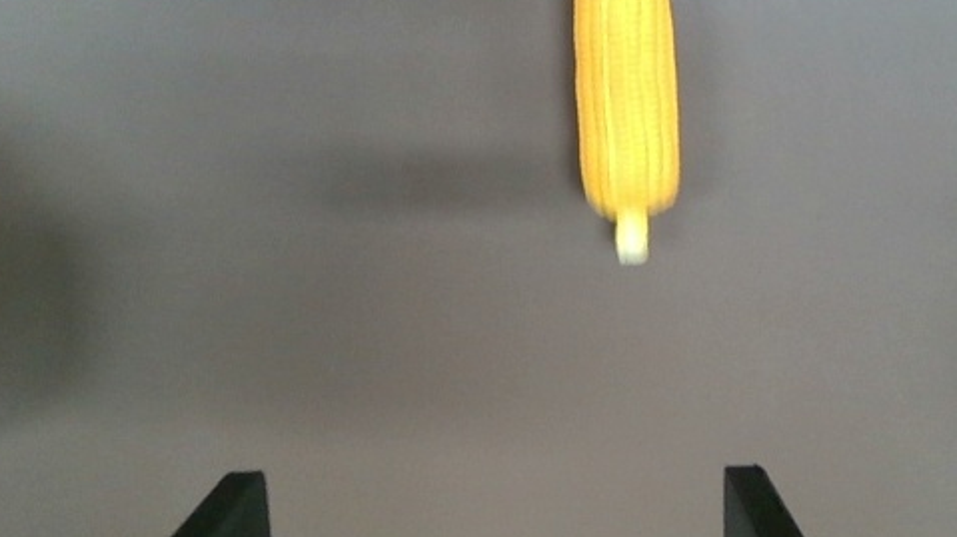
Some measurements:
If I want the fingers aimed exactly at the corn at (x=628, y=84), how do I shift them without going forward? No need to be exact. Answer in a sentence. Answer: 49 mm right and 88 mm up should do it.
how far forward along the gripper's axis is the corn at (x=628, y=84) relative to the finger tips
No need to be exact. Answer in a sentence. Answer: It's 210 mm.
